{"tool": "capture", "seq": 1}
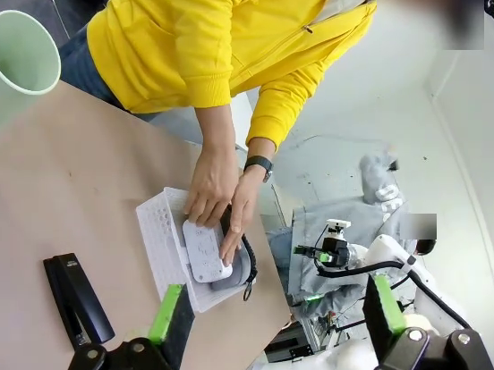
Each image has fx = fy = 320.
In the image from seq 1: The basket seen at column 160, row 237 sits 523 mm from the camera.
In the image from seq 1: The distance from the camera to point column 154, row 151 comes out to 685 mm.
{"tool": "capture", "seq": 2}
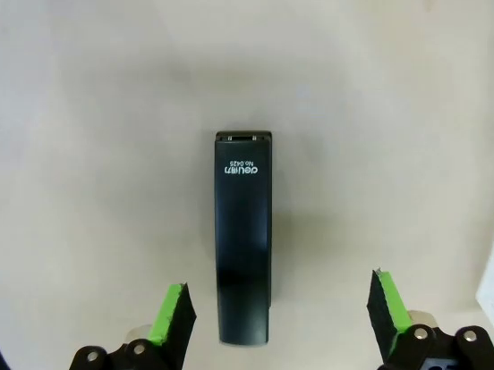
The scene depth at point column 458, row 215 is 199 mm.
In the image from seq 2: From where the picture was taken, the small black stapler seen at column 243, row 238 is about 159 mm away.
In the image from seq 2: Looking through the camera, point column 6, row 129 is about 199 mm away.
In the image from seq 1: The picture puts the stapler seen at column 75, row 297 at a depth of 313 mm.
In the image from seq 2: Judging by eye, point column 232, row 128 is 192 mm from the camera.
